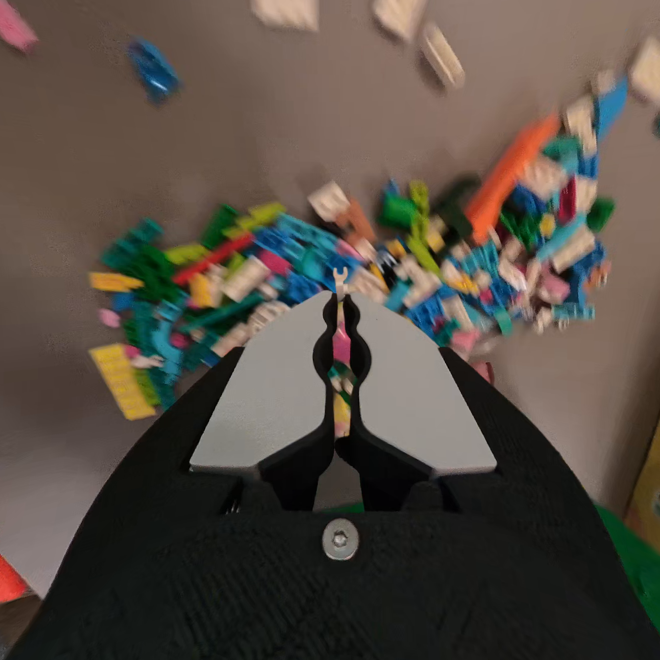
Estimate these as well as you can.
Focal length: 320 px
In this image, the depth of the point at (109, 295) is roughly 17.8 centimetres.
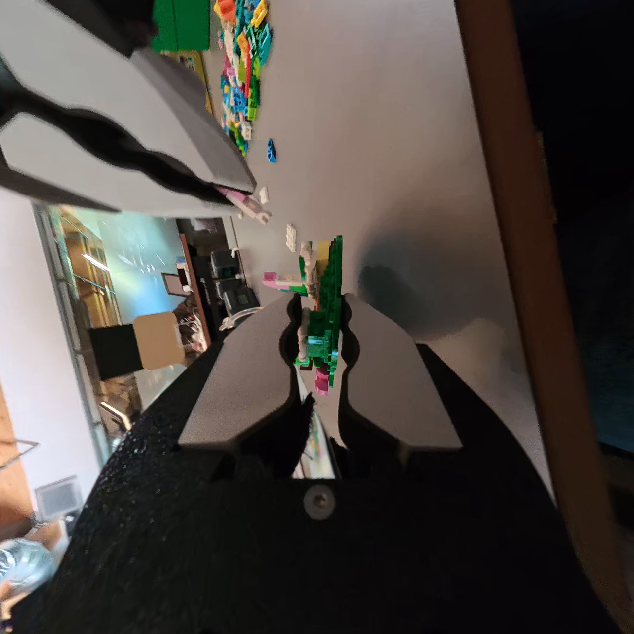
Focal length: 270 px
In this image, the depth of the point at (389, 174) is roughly 13.6 centimetres.
